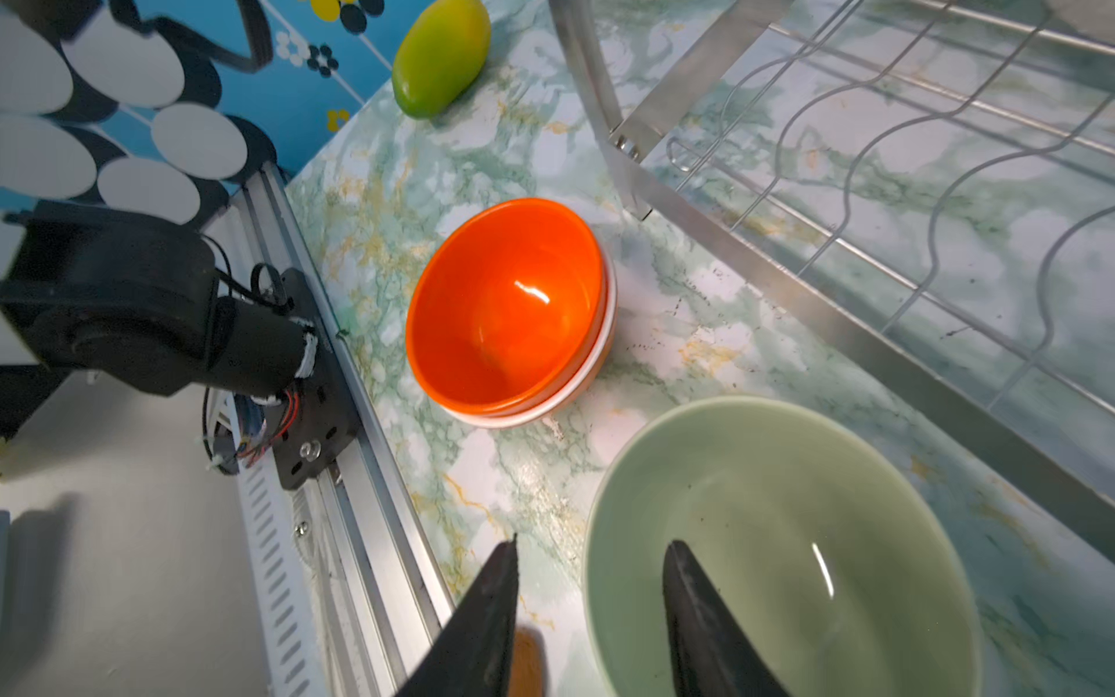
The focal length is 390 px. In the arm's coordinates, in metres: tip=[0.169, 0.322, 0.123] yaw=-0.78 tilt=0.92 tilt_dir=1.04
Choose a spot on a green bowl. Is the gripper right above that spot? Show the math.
Green bowl: pixel (826, 555)
Where the gripper would land: (641, 548)
Offset right in the picture ≈ 0.072 m
Offset up in the picture ≈ -0.002 m
Picture right, in the arm's axes = (cos(yaw), sin(yaw)) = (cos(-0.78), sin(-0.78)) = (0.711, -0.703)
Picture up, in the arm's axes = (-sin(yaw), cos(yaw)) = (0.703, 0.711)
Move = offset right * picture right + offset up * picture up = 0.072 * (0.711, -0.703) + (-0.002) * (0.703, 0.711) = (0.050, -0.052) m
Goal = tip + move = (0.169, 0.322) + (0.050, -0.052) = (0.219, 0.270) m
Length of the move = sqrt(0.050^2 + (-0.052)^2) = 0.072 m
Lined up (within 0.02 m)? 0.072 >= 0.02, so no
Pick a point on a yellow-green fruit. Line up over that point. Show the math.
Yellow-green fruit: pixel (443, 51)
Where the gripper would land: (641, 548)
Offset right in the picture ≈ -0.157 m
Offset up in the picture ≈ 0.376 m
Picture right, in the arm's axes = (cos(yaw), sin(yaw)) = (cos(-0.78), sin(-0.78)) = (0.711, -0.703)
Picture up, in the arm's axes = (-sin(yaw), cos(yaw)) = (0.703, 0.711)
Move = offset right * picture right + offset up * picture up = -0.157 * (0.711, -0.703) + 0.376 * (0.703, 0.711) = (0.153, 0.378) m
Goal = tip + move = (0.169, 0.322) + (0.153, 0.378) = (0.322, 0.700) m
Length of the move = sqrt(0.153^2 + 0.378^2) = 0.408 m
Lined up to begin with (within 0.02 m)? 0.408 >= 0.02, so no
